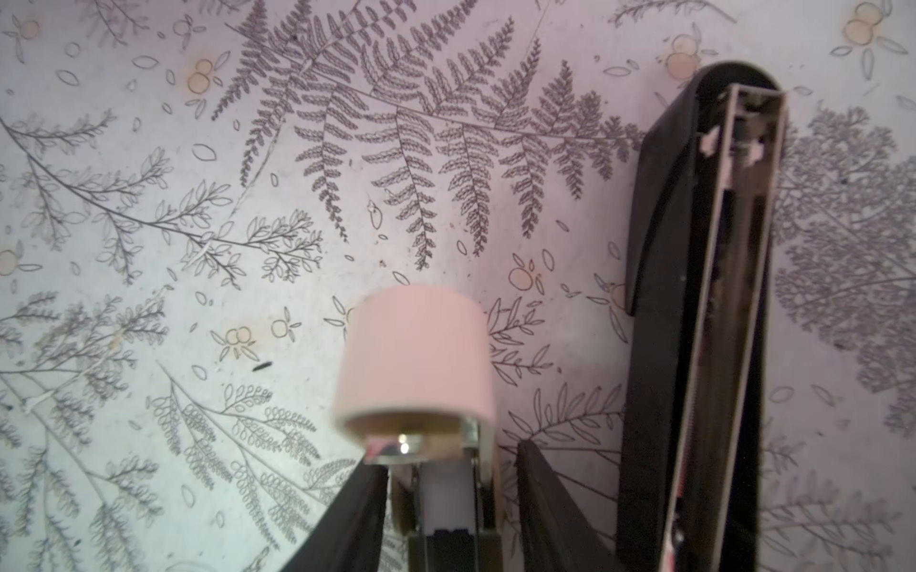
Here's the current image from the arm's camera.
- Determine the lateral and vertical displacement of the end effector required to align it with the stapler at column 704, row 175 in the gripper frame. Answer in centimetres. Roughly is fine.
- right: 7 cm, up: 7 cm
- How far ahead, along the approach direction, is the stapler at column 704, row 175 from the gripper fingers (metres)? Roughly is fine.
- 0.02 m
